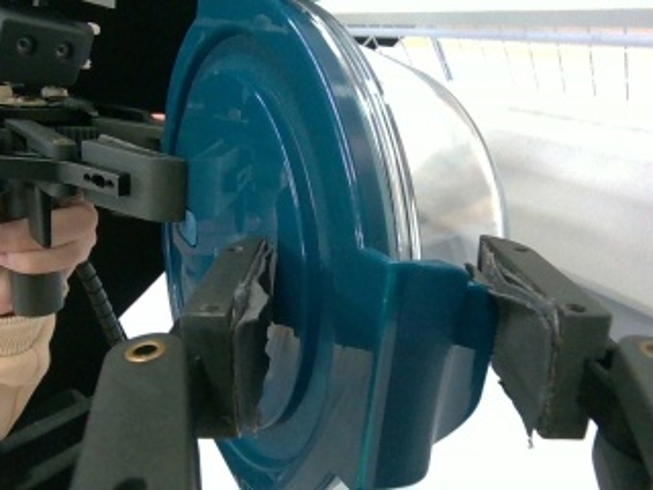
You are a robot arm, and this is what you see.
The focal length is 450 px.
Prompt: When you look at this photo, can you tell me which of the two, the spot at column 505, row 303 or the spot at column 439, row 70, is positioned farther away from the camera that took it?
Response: The spot at column 439, row 70.

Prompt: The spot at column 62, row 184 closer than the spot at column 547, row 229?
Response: Yes.

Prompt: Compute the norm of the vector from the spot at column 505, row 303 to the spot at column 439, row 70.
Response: ~47.7 centimetres.

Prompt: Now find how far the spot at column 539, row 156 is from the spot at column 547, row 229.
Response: ~7.3 centimetres.

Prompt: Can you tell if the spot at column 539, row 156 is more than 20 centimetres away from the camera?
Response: Yes.

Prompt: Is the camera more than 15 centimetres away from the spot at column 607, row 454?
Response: No.

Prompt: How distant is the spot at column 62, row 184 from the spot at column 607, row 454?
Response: ~17.7 centimetres.

